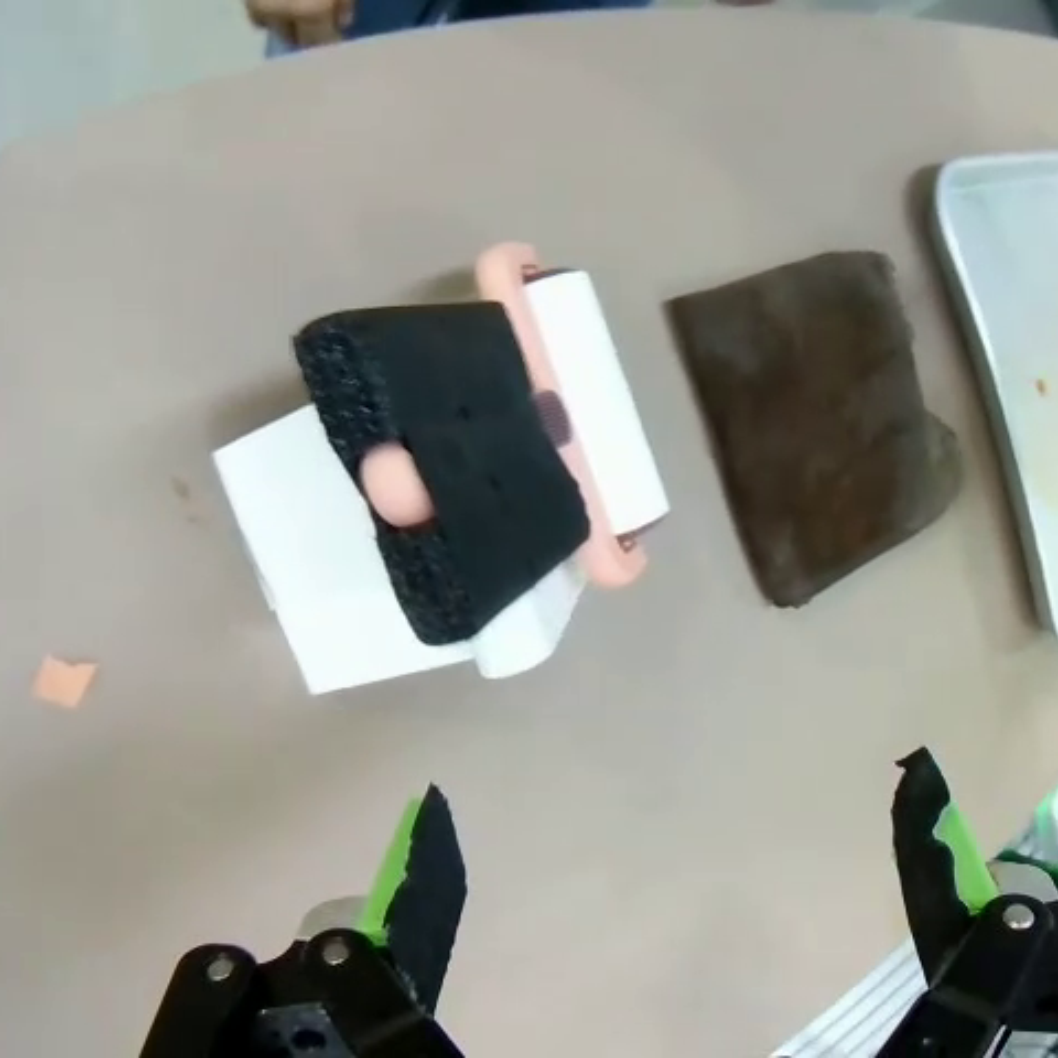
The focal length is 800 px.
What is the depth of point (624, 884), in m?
0.37
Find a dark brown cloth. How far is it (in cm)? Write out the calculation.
Location: (834, 457)
Opposite edges: (778, 269), (870, 559)
Apparent size = sqrt((870 - 778)**2 + (559 - 269)**2) = 304 px
Physical size ~ 16.4 cm
Depth = focal length * physical size / apparent size = 800 * 16.4 / 304 = 43.2 cm
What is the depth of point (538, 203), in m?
0.35
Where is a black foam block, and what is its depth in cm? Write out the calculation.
Location: (422, 375)
Opposite edges: (388, 307), (510, 600)
Apparent size = sqrt((510 - 388)**2 + (600 - 307)**2) = 317 px
Physical size ~ 7.8 cm
Depth = focal length * physical size / apparent size = 800 * 7.8 / 317 = 19.7 cm
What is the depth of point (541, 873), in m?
0.35
